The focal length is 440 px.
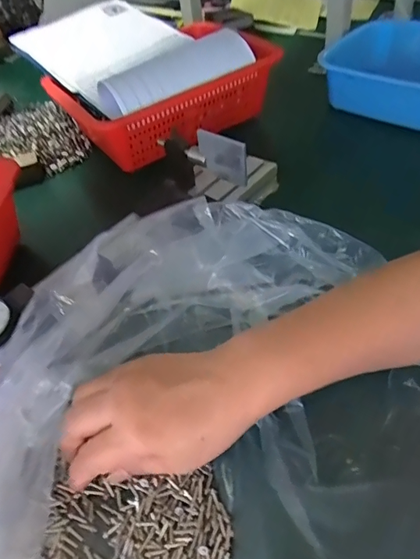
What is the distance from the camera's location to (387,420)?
0.326 meters

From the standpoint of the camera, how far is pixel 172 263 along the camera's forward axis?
410 mm

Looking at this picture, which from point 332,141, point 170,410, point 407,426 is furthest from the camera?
point 332,141

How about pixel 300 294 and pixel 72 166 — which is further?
pixel 72 166

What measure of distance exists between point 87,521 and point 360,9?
154.6 centimetres

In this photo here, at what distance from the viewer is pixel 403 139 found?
2.187ft

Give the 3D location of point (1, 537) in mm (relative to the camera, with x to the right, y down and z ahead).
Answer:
(-135, 167, 285)

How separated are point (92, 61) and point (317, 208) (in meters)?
0.583

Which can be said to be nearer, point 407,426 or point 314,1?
point 407,426

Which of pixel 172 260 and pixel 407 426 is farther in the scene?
pixel 172 260

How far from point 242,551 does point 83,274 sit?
244mm

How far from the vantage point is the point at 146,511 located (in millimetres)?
311

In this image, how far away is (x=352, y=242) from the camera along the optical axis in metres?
0.389

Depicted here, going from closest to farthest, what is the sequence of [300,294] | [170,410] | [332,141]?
[170,410], [300,294], [332,141]

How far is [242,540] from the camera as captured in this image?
0.291 meters

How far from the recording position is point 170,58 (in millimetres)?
601

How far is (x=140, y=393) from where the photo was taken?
0.286 meters

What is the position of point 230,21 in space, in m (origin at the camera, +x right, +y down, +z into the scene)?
(0.047, -0.582, 0.987)

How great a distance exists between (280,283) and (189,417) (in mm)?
179

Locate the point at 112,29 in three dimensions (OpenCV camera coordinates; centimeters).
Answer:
(-16.1, -41.4, 72.7)

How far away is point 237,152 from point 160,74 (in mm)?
232

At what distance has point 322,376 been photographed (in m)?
0.305

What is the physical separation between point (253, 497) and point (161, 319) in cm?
16.6
